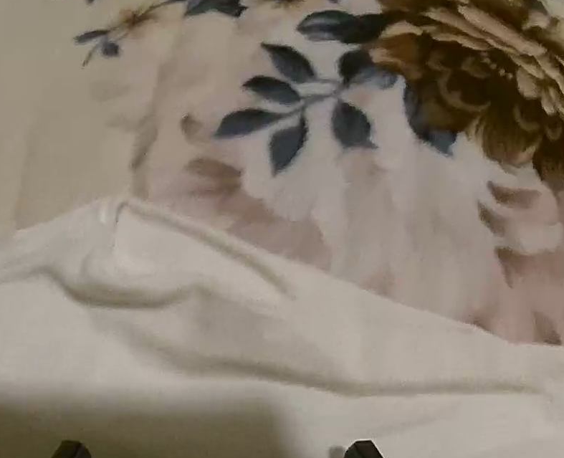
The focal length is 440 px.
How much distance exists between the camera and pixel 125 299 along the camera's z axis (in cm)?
16.0

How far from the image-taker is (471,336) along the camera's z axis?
0.509 ft

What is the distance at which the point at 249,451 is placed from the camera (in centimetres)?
14.0

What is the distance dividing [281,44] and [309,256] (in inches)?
4.20

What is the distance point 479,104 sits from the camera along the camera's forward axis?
7.36 inches

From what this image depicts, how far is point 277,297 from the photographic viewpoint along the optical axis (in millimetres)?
159

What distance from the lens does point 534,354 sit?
15.4 cm

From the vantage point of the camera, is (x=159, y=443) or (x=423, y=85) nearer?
(x=159, y=443)

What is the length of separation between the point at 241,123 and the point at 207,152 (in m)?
0.019

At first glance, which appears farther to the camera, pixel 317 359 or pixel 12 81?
pixel 12 81

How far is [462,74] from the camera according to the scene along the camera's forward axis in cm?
19.3

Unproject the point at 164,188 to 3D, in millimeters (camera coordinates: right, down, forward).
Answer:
(-47, -17, 173)

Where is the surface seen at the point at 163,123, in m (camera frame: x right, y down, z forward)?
(-0.049, -0.047, 0.184)

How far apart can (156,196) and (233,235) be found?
3.6 cm

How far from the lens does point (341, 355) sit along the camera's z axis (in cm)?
15.5

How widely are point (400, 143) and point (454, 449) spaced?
125 millimetres

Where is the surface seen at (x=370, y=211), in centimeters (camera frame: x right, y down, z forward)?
(3.4, -0.7, 17.0)

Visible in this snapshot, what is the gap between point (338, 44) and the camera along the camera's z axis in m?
0.200

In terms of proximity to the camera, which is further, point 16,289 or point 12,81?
point 12,81

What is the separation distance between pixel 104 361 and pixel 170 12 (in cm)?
17.9

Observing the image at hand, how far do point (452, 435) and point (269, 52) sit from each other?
0.182 metres
